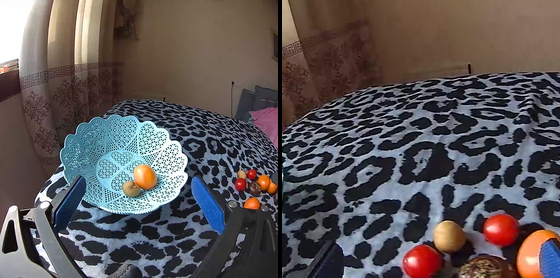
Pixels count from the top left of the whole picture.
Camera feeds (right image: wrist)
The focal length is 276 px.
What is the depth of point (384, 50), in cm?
165.3
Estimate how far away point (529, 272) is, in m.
0.177
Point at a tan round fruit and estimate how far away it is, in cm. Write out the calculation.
Location: (449, 236)
Edges: (436, 225), (460, 249)
Size in the image = √((460 - 436)² + (249 - 225)²) = 34 px
Physical size ≈ 2.8 cm
Depth = focal length · physical size / size in the image = 276 · 2.8 / 34 = 22.7 cm
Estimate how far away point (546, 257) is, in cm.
10.8
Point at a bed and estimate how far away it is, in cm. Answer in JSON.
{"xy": [533, 141], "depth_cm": 32.1}
